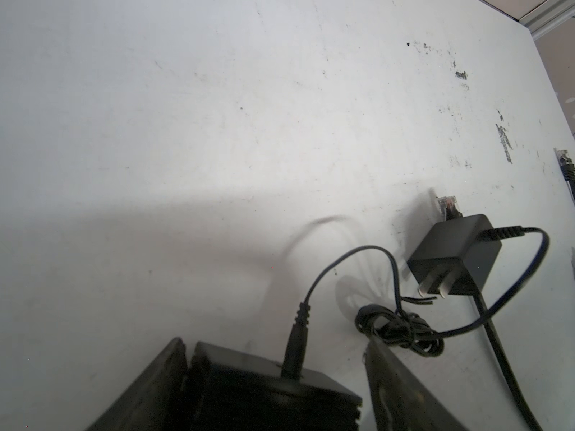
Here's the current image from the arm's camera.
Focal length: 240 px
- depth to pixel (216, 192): 116 mm
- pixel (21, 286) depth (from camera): 77 mm
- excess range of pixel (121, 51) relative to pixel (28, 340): 32 mm
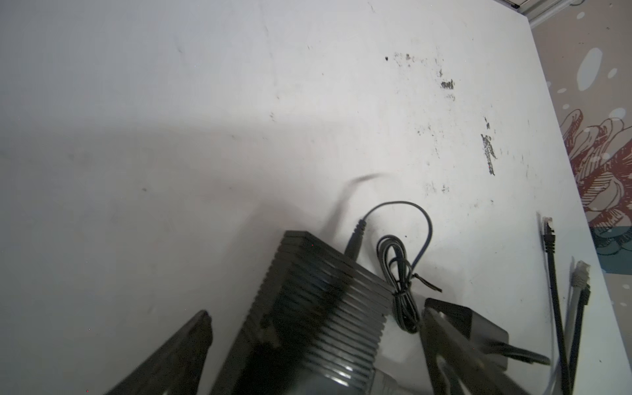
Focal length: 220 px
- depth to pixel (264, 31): 146 mm
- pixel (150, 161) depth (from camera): 105 mm
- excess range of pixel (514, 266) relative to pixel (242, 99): 119 mm
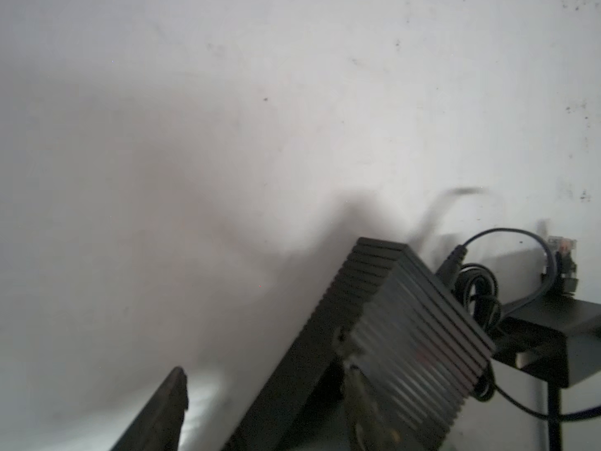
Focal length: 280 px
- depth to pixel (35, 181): 79 mm
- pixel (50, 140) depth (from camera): 80 mm
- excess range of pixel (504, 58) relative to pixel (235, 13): 72 mm
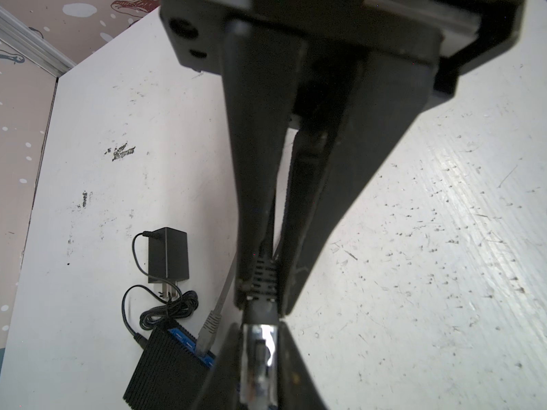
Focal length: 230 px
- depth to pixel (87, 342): 267 mm
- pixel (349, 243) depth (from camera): 203 mm
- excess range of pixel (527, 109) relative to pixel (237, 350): 113 mm
